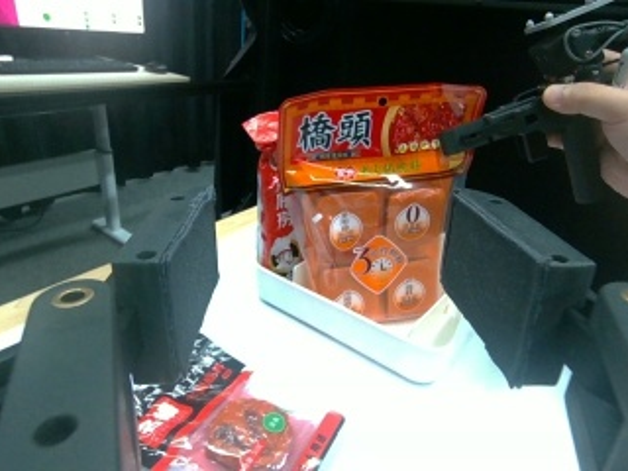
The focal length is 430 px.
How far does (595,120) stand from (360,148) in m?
0.199

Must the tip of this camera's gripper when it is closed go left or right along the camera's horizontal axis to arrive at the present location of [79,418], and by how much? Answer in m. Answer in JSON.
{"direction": "left", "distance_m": 0.029}

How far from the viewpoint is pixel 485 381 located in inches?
15.81

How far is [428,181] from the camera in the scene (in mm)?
412

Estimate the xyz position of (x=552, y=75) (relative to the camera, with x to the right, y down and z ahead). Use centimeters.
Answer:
(20.3, -13.6, 36.6)

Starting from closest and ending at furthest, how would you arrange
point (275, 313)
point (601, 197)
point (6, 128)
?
point (601, 197) → point (275, 313) → point (6, 128)

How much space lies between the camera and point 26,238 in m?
1.830

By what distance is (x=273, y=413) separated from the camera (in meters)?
0.322

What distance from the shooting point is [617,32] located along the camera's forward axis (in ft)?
1.057

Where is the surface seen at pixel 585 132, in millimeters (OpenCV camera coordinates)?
(229, -87, 363)

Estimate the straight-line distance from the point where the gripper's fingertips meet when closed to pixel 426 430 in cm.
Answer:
30.1

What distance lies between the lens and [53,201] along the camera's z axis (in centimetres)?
213.0

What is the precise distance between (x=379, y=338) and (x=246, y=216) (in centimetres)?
38.3

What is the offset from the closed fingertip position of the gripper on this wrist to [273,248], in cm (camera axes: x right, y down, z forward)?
(-4.4, 1.8, 33.7)

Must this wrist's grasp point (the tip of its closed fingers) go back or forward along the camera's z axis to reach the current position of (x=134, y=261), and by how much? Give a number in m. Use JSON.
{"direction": "back", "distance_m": 0.036}

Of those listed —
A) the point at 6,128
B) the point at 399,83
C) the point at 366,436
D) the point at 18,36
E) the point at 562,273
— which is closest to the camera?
the point at 562,273

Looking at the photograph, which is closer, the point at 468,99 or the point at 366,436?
the point at 366,436

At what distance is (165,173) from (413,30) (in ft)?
6.270

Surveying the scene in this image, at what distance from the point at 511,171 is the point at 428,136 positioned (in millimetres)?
772

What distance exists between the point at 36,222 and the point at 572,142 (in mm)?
2196

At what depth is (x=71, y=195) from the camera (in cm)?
225.4

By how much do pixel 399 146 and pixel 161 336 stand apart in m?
0.363

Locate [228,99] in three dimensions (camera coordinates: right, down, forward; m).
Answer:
(-0.301, -0.479, 1.488)

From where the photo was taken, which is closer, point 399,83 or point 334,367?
point 334,367

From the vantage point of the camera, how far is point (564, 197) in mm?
1006

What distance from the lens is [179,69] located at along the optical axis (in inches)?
95.65

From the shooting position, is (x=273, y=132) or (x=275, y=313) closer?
(x=273, y=132)
